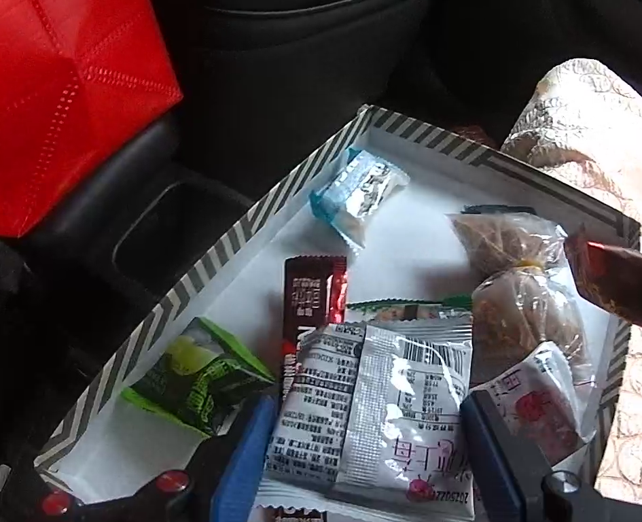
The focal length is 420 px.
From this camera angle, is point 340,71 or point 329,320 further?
point 340,71

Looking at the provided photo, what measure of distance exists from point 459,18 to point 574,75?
26.4 centimetres

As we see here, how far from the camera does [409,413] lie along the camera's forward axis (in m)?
0.108

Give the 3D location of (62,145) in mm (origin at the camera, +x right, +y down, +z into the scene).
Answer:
(-140, -63, 186)

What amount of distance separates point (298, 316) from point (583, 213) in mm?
211

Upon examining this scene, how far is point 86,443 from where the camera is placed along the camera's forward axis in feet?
0.587

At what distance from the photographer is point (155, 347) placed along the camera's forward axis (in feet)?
0.688

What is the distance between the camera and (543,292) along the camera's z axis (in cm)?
19.1

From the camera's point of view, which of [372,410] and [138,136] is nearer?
[372,410]

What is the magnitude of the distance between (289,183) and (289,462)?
0.622 ft

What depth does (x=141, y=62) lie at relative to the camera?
0.211m

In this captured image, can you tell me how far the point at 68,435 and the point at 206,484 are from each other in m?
0.144

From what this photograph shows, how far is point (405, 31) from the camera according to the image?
1.458 feet

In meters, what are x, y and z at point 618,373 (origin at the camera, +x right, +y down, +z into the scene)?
(0.152, 0.056, 0.169)

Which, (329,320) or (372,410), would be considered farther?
(329,320)

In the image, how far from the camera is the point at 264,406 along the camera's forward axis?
10.7 centimetres

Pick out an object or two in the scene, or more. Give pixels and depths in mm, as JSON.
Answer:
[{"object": "white-and-grey snack packet", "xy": [373, 423], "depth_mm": 106}, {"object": "Nescafe stick", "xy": [308, 300], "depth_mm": 211}, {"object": "green packet", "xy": [196, 378], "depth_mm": 182}, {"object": "blue-white packet", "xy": [359, 195], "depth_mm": 260}, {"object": "pocket", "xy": [314, 48], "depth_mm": 300}, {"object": "striped white box", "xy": [264, 212], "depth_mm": 251}]

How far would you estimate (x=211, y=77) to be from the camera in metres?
0.257
